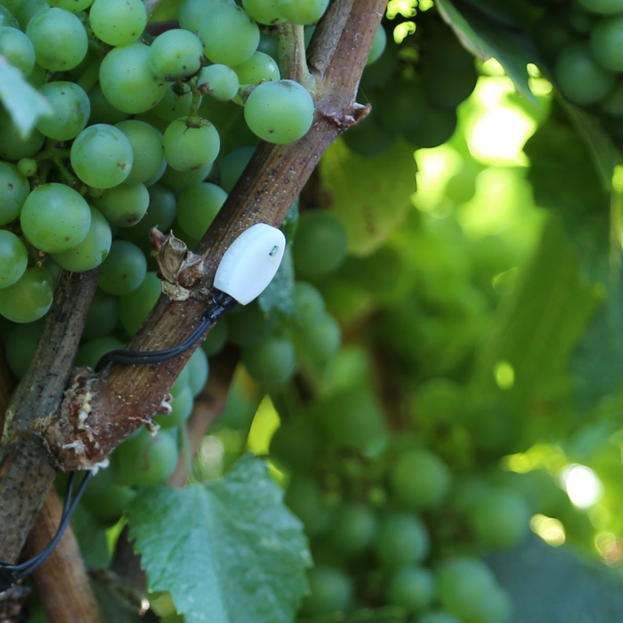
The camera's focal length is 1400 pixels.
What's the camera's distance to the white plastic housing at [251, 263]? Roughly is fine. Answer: In camera coordinates, the white plastic housing at [251, 263] has a depth of 30 cm.
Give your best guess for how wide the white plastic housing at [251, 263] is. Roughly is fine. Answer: From the image, the width of the white plastic housing at [251, 263] is estimated at 1 cm.
